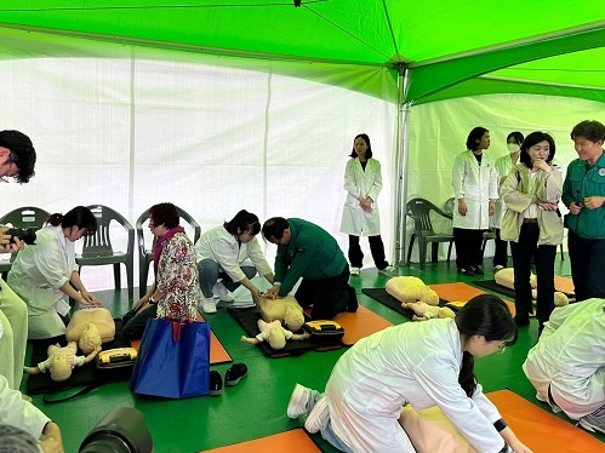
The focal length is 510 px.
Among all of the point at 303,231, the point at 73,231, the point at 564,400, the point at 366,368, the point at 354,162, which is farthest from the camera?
the point at 354,162

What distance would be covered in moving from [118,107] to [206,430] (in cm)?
323

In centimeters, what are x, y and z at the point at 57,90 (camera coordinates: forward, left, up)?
(433, 211, 118)

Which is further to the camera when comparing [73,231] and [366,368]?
[73,231]

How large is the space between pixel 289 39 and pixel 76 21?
6.01 feet

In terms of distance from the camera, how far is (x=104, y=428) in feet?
2.54

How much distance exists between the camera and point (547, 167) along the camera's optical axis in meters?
3.58

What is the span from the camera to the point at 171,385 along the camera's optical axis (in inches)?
104

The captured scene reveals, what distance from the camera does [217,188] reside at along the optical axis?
5057 mm

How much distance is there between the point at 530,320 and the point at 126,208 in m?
3.67

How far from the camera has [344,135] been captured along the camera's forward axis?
18.4ft

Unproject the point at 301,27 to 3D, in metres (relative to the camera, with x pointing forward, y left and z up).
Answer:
(4.47, 0.01, 1.76)

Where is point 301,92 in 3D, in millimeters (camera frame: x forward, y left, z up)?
(5336, 14, 1415)

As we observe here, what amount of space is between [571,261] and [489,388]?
46.6 inches

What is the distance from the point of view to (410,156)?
6.01 m

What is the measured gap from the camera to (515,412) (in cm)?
265

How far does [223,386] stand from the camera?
9.40ft

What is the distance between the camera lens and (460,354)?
73.5 inches

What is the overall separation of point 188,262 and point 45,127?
8.12 ft

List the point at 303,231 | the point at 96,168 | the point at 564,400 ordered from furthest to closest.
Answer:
the point at 96,168, the point at 303,231, the point at 564,400

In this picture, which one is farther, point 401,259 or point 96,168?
point 401,259

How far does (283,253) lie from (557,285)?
3.05m

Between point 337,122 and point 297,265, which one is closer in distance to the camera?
point 297,265
